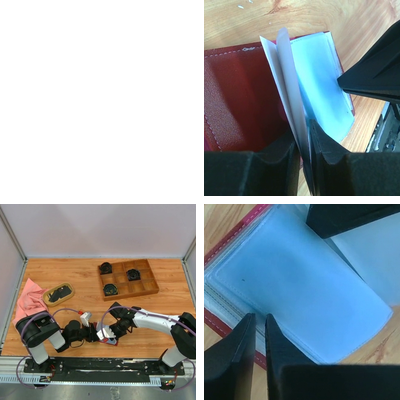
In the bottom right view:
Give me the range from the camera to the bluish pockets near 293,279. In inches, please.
5.5 in.
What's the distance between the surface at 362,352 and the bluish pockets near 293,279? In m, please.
0.084 m.
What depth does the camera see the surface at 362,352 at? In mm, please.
192 mm.
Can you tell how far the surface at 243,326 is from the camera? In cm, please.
11.9 cm.
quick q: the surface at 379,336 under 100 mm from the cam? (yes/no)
No.
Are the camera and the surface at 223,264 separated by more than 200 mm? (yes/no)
No.
